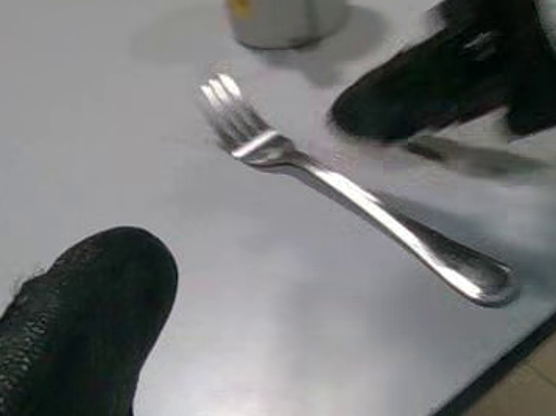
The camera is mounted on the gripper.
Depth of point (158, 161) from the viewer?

Looks like 32.4 cm.

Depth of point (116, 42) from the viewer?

Looks like 42.9 cm.

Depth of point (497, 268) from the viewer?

Looks like 23.6 cm.

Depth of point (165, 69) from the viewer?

Looks like 39.2 cm.

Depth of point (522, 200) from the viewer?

Looks like 26.0 cm.

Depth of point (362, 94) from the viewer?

Looks like 23.4 cm.

